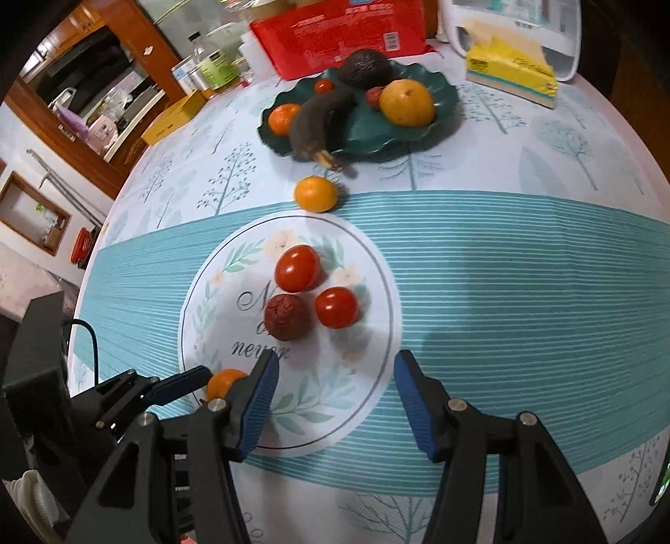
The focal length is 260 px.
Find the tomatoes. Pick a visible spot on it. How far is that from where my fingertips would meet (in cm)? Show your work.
Where the fingertips would meet: pixel (338, 358), depth ≈ 12.9 cm
Tomatoes: pixel (297, 268), depth ≈ 16.9 cm
Ahead = object depth - fingertip depth = 16.9 - 12.9 = 4.0 cm
Right of the fingertips ≈ -2.7 cm
Down from the fingertips ≈ -5.0 cm
Total distance = √(ahead² + right² + down²) = √(4.0² + (-2.7)² + (-5.0)²) = 6.9 cm
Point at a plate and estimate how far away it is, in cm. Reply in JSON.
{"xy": [444, 101], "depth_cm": 20.4}
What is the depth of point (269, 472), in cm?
14.8
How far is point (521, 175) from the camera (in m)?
0.17
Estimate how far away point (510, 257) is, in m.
0.15
